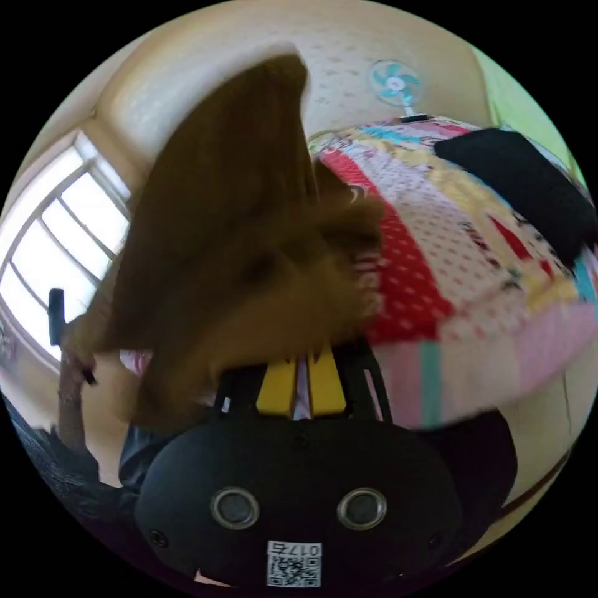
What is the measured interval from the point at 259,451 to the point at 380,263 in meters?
0.215

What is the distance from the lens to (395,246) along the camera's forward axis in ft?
0.677

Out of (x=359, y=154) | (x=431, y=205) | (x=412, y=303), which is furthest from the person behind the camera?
(x=359, y=154)

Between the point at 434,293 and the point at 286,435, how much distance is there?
0.594 feet

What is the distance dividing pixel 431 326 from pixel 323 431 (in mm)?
143

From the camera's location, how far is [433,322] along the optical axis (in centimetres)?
13.3

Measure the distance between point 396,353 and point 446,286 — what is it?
0.092 m

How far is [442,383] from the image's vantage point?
0.111 m

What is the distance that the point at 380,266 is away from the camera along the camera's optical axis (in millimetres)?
197

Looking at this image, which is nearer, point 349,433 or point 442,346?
point 349,433

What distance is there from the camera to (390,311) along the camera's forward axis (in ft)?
0.528

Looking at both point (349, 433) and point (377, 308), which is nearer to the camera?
point (349, 433)

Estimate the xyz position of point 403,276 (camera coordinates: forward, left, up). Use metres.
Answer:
(0.177, -0.116, 0.032)

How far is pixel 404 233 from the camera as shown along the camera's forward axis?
0.214 m

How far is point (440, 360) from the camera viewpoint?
12.0cm

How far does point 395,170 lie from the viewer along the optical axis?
33.0 centimetres

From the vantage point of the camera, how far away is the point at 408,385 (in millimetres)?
125

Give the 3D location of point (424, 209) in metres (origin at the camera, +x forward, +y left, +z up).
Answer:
(0.225, -0.208, 0.160)

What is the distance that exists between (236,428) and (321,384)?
0.124 feet

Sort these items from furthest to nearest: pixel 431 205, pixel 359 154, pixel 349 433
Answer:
pixel 359 154
pixel 431 205
pixel 349 433

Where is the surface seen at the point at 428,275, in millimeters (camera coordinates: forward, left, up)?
(162, -141, 32)

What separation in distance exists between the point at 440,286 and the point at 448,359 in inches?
3.02

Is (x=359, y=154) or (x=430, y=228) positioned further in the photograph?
(x=359, y=154)
